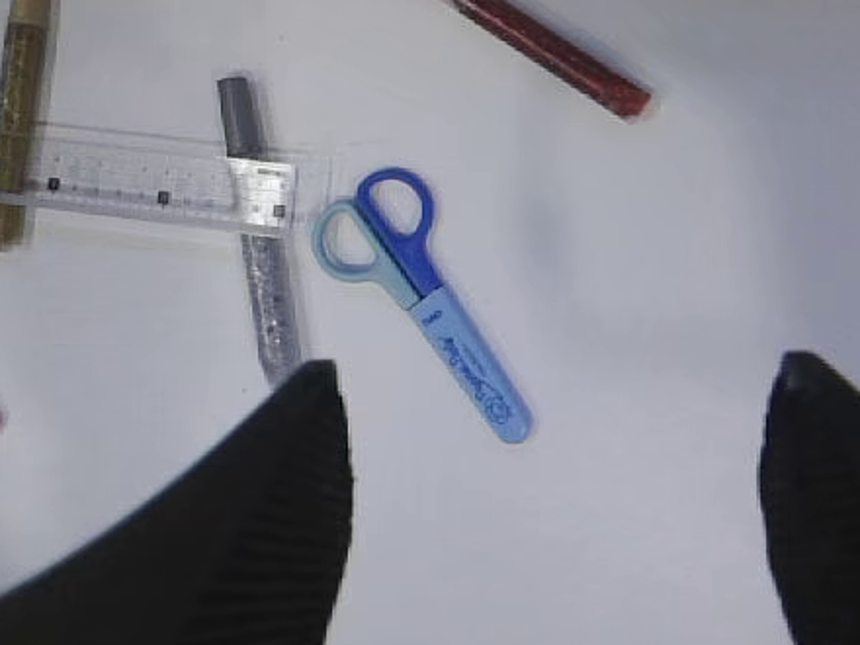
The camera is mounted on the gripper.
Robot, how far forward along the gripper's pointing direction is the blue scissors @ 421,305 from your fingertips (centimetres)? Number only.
23.4
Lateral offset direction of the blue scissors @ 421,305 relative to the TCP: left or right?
left
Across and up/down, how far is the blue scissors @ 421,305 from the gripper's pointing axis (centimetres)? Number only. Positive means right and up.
-4.8, -13.3
